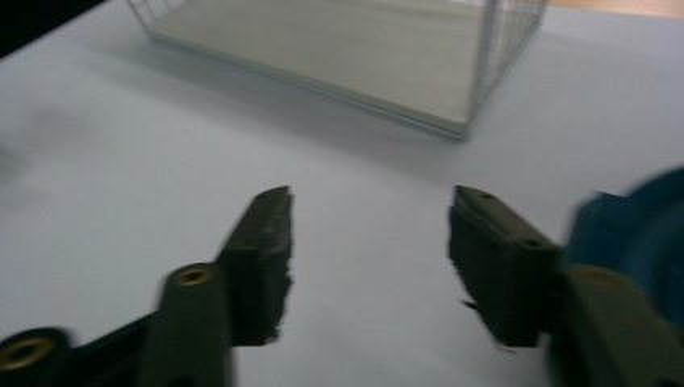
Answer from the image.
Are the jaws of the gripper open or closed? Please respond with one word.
Open
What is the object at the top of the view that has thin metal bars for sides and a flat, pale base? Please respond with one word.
Basket
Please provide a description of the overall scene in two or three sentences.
Two dark gripper fingers with brass-coloured fasteners extend over a plain white surface, with nothing held between them. A basket with thin wire sides and a flat, pale base stands at the top of the view. Part of a rounded blue object is visible at the right edge.
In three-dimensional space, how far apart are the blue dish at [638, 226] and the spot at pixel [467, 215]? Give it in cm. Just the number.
8.1
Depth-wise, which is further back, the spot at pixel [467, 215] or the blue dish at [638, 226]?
blue dish at [638, 226]
